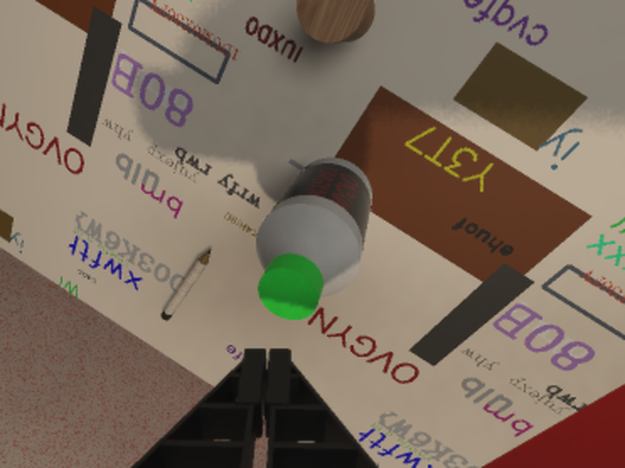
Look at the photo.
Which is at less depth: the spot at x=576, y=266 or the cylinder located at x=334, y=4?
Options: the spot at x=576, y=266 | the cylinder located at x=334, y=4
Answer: the cylinder located at x=334, y=4
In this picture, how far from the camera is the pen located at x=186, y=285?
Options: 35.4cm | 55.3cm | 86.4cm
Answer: 35.4cm
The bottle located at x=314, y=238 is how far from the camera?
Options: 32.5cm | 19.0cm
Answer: 19.0cm
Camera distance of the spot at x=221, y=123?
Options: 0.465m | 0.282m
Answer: 0.282m
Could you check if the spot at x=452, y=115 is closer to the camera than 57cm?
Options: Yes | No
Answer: Yes
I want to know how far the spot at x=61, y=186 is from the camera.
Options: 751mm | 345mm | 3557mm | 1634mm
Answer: 345mm
